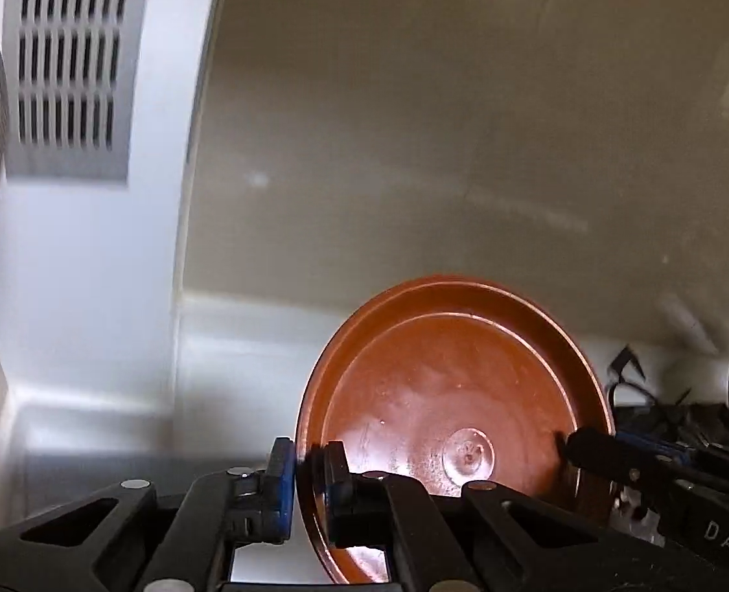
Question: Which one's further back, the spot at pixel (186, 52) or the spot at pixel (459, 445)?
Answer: the spot at pixel (186, 52)

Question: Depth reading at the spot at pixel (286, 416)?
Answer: 0.483 m

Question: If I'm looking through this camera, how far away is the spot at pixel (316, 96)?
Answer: 0.389 m

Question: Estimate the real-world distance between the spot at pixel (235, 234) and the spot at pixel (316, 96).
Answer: 0.158 m

